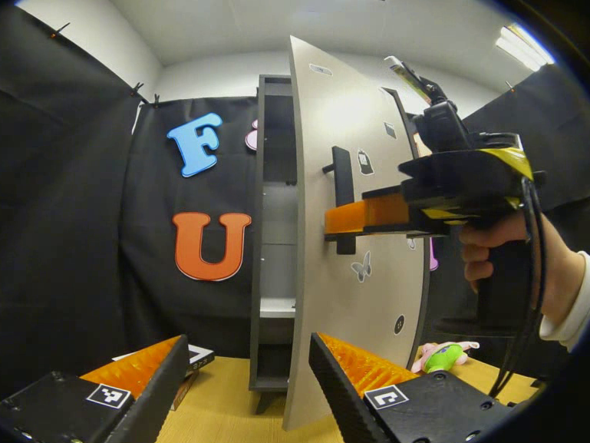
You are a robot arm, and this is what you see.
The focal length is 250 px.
Along the camera's viewing axis, pixel (142, 109) is 93.0 cm out.
Pixel (107, 376) lies at roughly 6.5 cm from the camera.
In this image, the depth of pixel (173, 199) is roughly 88.4 cm.
